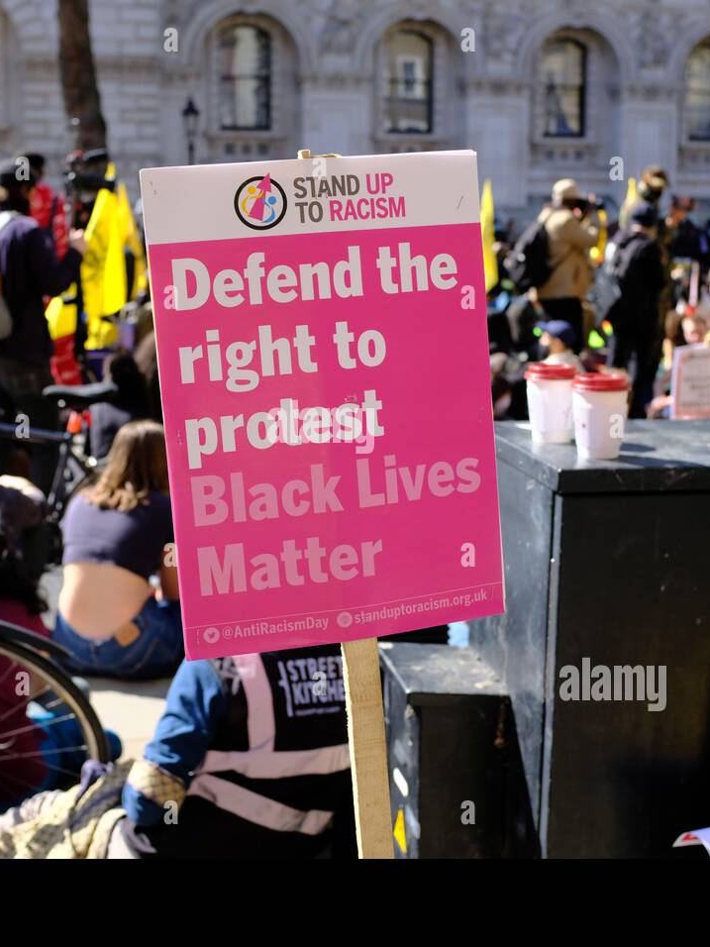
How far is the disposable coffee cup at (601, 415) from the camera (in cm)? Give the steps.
Endpoints: (601, 370), (601, 460)
Physical size ≈ 20.4 cm
Size in the image = 460 - 370 = 90 px
Focal length ≈ 1240 px
Depth = focal length × physical size / size in the image = 1240 × 20.4 / 90 = 281.1 cm
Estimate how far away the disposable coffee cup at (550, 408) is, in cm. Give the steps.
Endpoints: (550, 363), (550, 444)
Physical size ≈ 19.7 cm
Size in the image = 444 - 363 = 81 px
Depth = focal length × physical size / size in the image = 1240 × 19.7 / 81 = 301.6 cm
